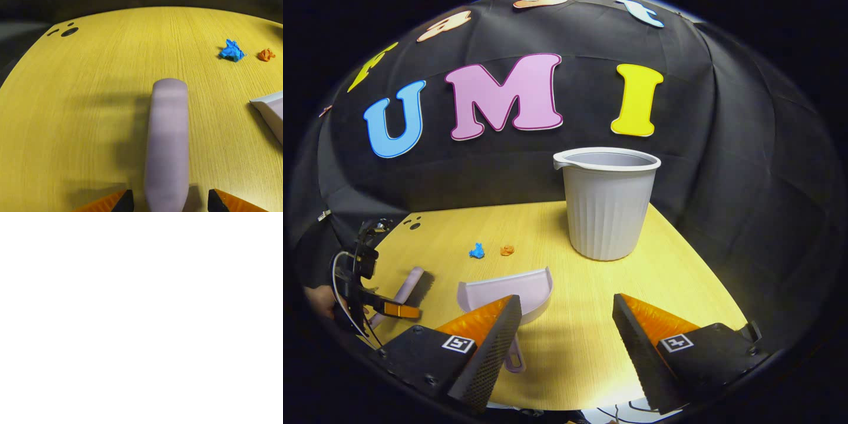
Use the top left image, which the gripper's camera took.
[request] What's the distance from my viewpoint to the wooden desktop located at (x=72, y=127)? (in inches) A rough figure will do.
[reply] ~8 inches
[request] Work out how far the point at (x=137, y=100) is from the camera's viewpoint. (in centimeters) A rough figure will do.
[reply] ~22 centimeters
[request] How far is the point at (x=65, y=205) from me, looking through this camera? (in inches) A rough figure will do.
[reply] ~6 inches
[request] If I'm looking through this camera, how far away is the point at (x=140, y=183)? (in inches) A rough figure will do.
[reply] ~6 inches
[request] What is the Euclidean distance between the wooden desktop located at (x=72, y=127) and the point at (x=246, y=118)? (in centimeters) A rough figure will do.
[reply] ~24 centimeters
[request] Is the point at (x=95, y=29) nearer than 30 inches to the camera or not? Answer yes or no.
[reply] yes
